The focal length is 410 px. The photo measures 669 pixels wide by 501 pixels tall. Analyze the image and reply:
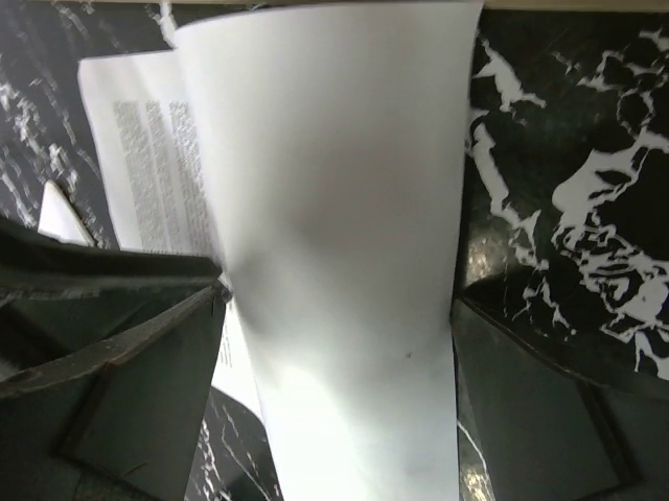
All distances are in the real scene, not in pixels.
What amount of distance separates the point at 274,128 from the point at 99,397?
0.114 m

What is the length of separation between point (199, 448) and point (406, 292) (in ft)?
0.880

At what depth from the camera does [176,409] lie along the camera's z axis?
11.5cm

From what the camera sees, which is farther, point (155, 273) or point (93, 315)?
point (155, 273)

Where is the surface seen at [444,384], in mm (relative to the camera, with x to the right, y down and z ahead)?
(44, 53, 167)

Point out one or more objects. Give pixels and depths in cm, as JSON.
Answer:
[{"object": "printed sheet", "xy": [147, 168], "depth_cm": 24.6}]

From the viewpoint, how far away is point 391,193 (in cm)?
14.5

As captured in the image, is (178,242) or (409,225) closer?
(409,225)

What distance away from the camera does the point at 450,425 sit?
0.172 m

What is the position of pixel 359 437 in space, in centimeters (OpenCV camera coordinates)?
(0.9, 8.5, 19.0)

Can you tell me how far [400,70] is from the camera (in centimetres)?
12.8

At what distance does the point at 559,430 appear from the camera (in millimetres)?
82

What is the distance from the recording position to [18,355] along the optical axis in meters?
0.154

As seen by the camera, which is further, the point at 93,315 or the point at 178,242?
the point at 178,242

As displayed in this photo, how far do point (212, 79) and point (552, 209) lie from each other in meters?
0.145

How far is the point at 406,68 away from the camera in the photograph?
0.418ft

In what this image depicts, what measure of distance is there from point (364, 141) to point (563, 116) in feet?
0.200

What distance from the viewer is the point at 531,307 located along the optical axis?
5.35 inches
